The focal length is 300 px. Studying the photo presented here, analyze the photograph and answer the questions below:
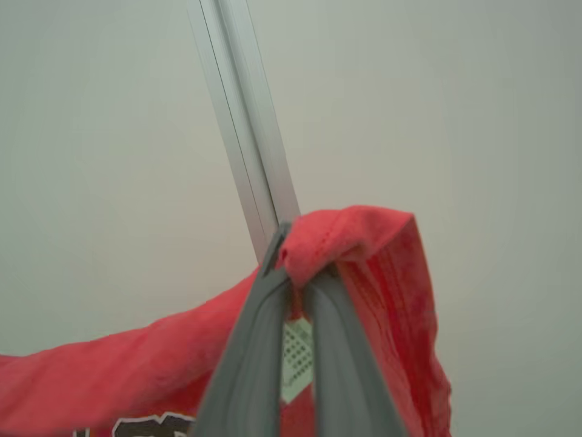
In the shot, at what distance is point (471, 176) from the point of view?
0.292 metres

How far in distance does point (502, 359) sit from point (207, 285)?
1.205 ft

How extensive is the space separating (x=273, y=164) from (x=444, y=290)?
0.241 metres

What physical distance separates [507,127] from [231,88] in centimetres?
29.9

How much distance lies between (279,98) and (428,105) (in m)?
0.155

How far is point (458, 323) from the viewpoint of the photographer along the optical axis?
32.9 centimetres

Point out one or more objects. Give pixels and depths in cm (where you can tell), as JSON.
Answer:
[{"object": "garment", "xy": [96, 365]}, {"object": "aluminium post", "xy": [245, 121], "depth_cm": 35.5}]

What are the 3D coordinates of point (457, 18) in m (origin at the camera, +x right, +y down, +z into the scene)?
(0.158, -0.190, 0.267)

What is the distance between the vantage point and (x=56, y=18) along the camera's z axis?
0.373 m

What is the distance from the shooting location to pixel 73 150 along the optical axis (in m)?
0.415

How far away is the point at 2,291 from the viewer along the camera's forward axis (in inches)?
19.37

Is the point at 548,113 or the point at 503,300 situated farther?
the point at 503,300

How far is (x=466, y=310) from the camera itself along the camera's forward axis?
32.3 centimetres

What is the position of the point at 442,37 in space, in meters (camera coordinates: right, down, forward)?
(0.145, -0.175, 0.273)

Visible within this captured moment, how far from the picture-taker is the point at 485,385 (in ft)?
1.111

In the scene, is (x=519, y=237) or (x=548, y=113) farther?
(x=519, y=237)

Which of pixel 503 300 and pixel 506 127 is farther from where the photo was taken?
pixel 503 300

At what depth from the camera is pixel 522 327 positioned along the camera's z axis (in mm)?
313
